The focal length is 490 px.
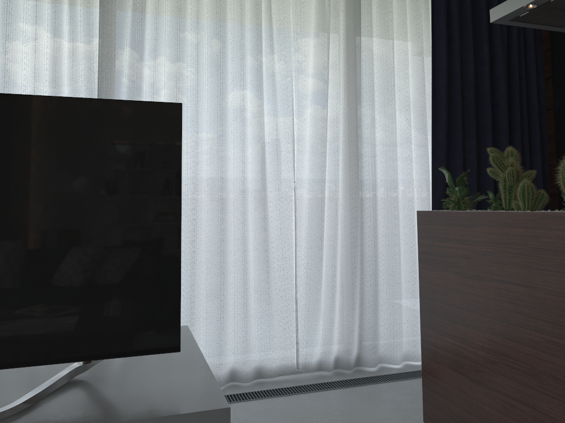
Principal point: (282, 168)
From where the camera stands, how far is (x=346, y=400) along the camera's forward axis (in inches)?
97.6

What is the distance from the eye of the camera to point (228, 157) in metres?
2.81

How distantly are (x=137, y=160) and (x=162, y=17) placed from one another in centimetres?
166

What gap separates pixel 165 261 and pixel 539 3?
1764mm

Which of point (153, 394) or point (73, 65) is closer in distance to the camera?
point (153, 394)

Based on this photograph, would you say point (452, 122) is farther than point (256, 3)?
Yes

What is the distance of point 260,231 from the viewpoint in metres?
2.80

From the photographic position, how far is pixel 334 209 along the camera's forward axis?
296 centimetres

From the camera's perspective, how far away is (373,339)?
9.69 ft

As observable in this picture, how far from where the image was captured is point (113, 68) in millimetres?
2632

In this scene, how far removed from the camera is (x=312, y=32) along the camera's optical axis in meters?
3.05

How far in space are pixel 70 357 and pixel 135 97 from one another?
5.28ft

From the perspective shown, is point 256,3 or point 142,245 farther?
point 256,3

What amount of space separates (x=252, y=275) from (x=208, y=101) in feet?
3.41

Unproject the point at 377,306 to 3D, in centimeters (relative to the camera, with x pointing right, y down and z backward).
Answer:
(58, 85, -299)

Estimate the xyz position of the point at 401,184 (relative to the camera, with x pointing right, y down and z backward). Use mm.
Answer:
(774, 108, -3159)

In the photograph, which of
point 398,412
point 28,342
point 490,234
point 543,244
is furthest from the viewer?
point 398,412

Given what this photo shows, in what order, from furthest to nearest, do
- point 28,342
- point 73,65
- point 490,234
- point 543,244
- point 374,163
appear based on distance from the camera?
point 374,163 → point 73,65 → point 490,234 → point 543,244 → point 28,342

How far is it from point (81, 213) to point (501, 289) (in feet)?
4.78

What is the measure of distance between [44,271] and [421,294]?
5.37ft

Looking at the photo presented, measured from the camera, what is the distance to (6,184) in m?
1.26

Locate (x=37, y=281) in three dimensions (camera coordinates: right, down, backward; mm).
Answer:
(-633, 293, -1260)

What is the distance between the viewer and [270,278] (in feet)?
9.15
